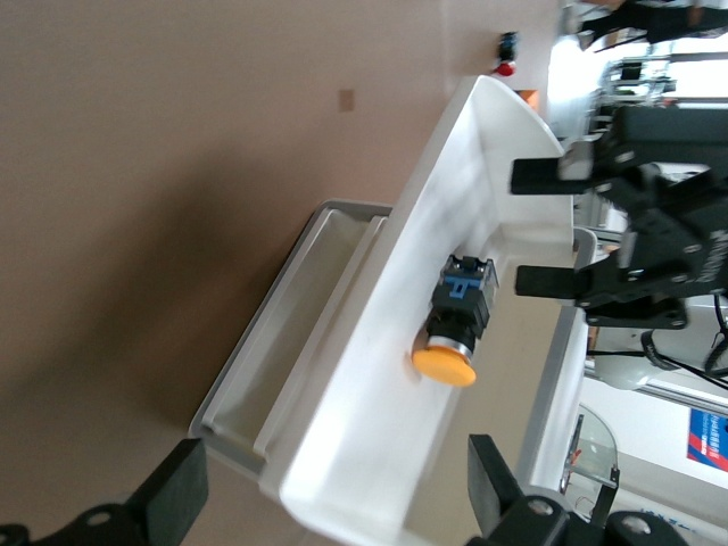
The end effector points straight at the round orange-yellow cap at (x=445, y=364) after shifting 0.057 m to the right and 0.001 m up.
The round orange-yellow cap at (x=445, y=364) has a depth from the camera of 0.266 m.
